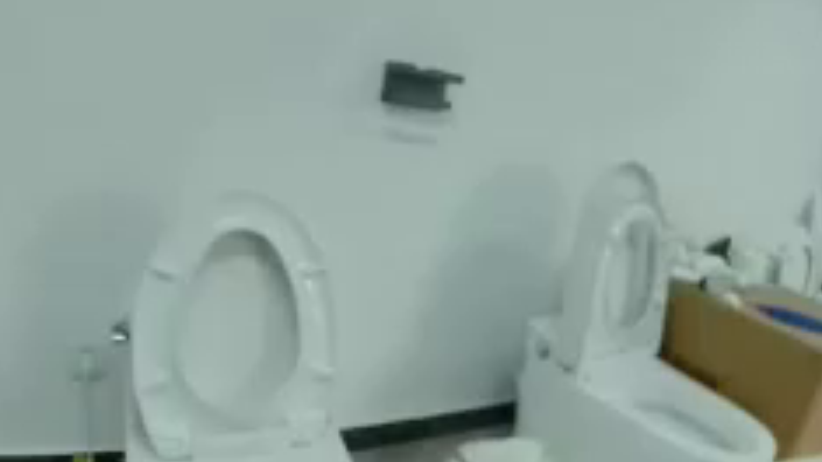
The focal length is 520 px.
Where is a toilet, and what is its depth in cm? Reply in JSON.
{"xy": [229, 376], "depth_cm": 90.1}
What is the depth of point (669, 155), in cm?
184.1
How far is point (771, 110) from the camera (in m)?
2.137
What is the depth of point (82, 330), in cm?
105.1
